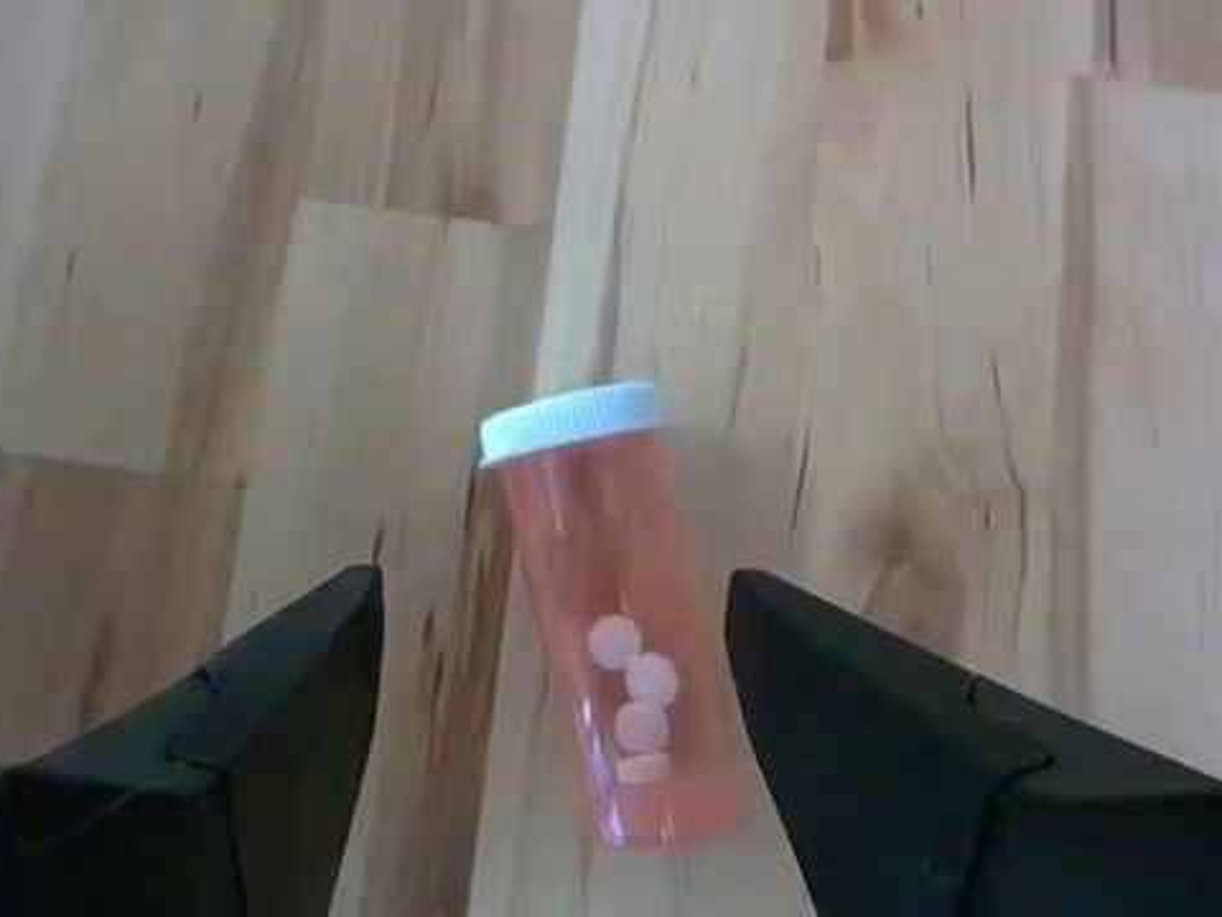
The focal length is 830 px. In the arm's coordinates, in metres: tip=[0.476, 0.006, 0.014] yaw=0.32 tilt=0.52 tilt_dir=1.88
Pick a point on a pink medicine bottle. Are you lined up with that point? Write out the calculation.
Pink medicine bottle: at (574, 444)
Where the gripper would land: (560, 608)
Error right in the picture ≈ 0.002 m
Error up in the picture ≈ 0.024 m
Picture right, in the arm's axes = (cos(yaw), sin(yaw)) = (cos(0.32), sin(0.32)) = (0.949, 0.315)
Picture up, in the arm's axes = (-sin(yaw), cos(yaw)) = (-0.315, 0.949)
Move = error right * picture right + error up * picture up = 0.002 * (0.949, 0.315) + 0.024 * (-0.315, 0.949) = (-0.006, 0.023) m
Target = tip + move = (0.476, 0.006) + (-0.006, 0.023) = (0.470, 0.029) m
Distance to move = sqrt((-0.006)^2 + 0.023^2) = 0.024 m
Lined up (within 0.02 m)? 0.024 >= 0.02, so no
